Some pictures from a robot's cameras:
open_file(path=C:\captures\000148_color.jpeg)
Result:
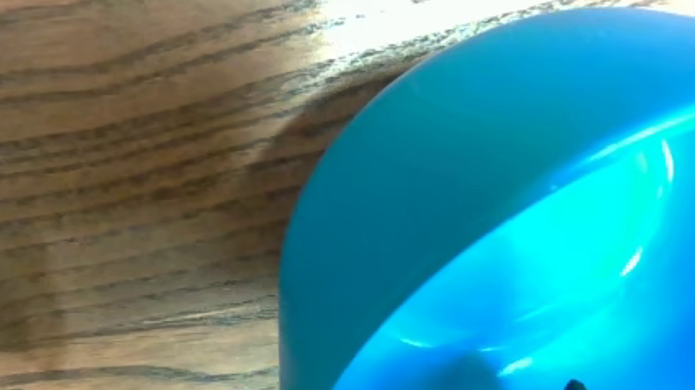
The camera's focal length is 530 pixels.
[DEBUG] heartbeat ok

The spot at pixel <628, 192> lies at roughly 11.0cm from the camera.
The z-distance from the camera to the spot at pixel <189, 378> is 10.5cm.
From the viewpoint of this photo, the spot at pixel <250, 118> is 9.6cm away.
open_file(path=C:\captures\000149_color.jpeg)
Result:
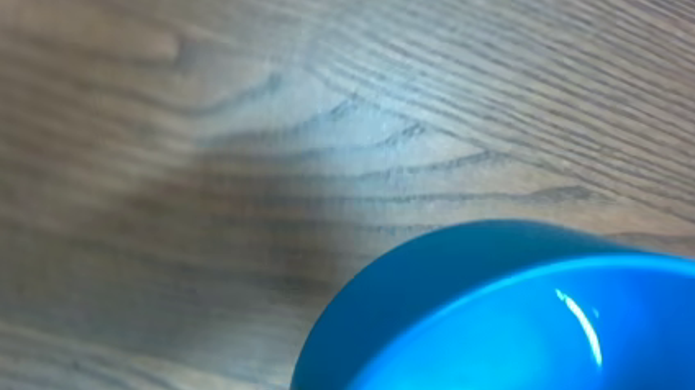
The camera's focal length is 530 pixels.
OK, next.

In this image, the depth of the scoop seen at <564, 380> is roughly 12.3cm.
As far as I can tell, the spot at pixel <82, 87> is 18.7cm from the camera.
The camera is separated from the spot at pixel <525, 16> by 22.8cm.
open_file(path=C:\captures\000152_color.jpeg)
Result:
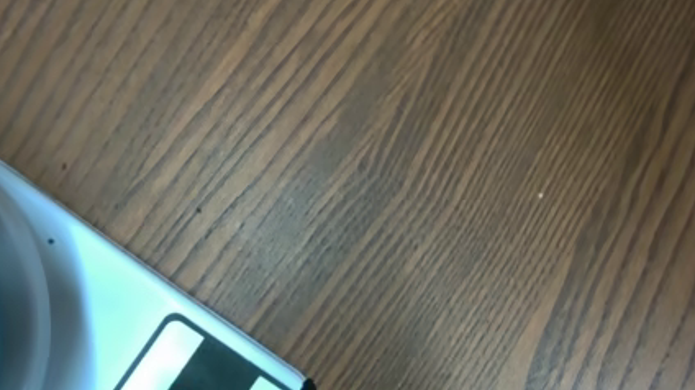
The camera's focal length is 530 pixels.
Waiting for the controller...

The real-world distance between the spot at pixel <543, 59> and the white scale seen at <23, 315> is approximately 22.3cm.
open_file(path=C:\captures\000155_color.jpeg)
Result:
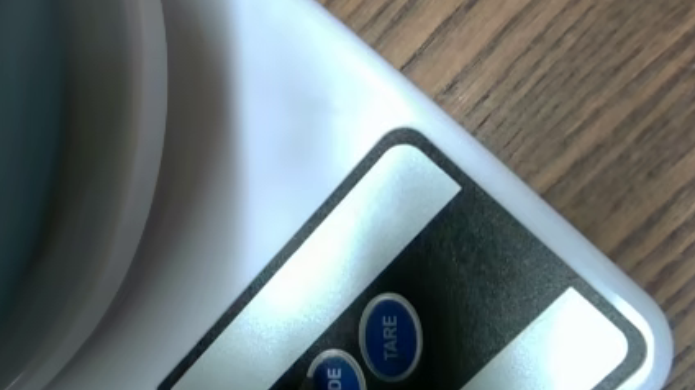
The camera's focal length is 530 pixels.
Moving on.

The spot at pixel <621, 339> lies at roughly 8.9cm from the camera.
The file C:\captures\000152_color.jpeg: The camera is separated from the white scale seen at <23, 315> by 15.9cm.
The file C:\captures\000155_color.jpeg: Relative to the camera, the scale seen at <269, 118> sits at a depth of 9.6cm.
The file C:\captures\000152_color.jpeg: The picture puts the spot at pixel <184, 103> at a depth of 22.0cm.
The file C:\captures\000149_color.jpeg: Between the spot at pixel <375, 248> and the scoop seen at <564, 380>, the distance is 10.9cm.
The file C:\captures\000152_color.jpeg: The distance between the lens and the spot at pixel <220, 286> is 20.5cm.
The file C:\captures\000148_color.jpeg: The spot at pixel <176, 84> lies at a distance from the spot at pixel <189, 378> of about 5.9cm.
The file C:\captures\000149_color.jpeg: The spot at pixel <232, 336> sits 21.1cm from the camera.
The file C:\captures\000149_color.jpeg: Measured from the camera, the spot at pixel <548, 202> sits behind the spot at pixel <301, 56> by 3.5cm.
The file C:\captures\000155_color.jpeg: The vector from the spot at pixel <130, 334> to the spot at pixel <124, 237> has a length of 2.2cm.
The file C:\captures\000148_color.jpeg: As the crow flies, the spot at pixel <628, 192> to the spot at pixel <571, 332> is 3.2cm.
